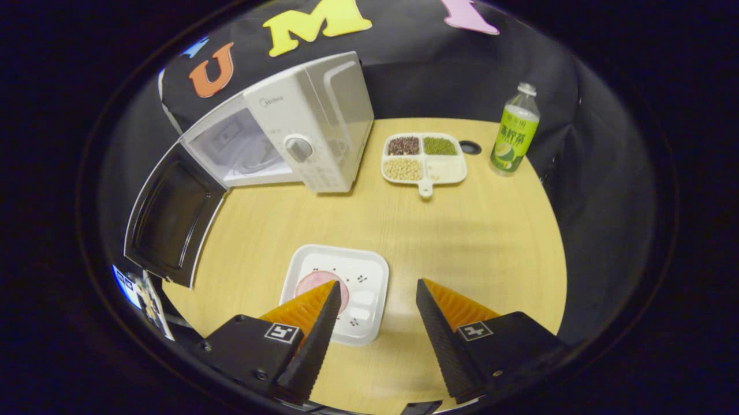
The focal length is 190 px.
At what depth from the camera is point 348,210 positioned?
320 mm

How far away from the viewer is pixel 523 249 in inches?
8.49

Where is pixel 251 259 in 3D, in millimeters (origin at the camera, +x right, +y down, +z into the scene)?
(-230, 104, 290)

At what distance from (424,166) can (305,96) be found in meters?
0.252

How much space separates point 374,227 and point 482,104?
54.6 centimetres

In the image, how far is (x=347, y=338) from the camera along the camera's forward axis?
19.0cm

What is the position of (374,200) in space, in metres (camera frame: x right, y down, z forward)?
(0.007, -0.021, 0.322)

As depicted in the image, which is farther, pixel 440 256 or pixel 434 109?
pixel 434 109

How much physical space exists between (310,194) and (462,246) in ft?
0.971

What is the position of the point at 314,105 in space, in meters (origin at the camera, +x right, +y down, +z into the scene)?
(-0.070, -0.149, 0.186)

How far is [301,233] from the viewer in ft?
1.005

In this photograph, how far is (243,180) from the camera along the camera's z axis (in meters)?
0.394

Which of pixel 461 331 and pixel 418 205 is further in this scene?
pixel 418 205

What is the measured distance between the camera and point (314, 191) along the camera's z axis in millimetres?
322

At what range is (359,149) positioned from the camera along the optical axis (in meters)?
0.361

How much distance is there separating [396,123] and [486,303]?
0.517 meters

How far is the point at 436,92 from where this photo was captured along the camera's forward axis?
409 millimetres

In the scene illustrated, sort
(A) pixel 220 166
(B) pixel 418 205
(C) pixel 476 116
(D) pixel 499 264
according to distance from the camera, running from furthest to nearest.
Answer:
(C) pixel 476 116, (A) pixel 220 166, (B) pixel 418 205, (D) pixel 499 264

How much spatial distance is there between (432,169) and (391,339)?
32.9cm

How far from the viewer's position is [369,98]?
0.453 meters

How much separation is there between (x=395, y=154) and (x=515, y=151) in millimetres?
246

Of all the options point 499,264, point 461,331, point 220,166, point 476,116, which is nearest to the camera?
point 461,331
